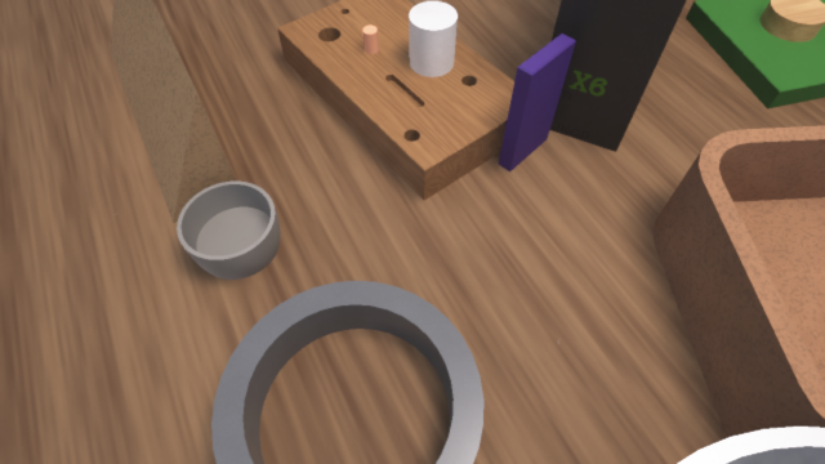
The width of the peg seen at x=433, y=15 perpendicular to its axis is 2.5 cm.
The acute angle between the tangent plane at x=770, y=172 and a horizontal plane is 90 deg.
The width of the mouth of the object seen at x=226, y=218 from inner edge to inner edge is 4.0 cm.
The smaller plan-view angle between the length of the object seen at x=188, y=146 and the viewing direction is 29 deg.
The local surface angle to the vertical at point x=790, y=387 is 0 deg.
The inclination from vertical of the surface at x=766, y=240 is 90 deg.
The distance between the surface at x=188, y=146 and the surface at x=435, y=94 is 12.6 cm.
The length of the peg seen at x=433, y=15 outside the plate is 2.9 cm.
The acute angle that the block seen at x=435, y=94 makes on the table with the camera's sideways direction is 52 deg.
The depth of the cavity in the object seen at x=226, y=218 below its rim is 1.7 cm.
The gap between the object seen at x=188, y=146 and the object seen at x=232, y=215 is 0.7 cm.
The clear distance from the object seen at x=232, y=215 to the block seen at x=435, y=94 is 6.6 cm.
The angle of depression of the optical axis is 56 deg.
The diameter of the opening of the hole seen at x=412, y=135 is 0.8 cm.
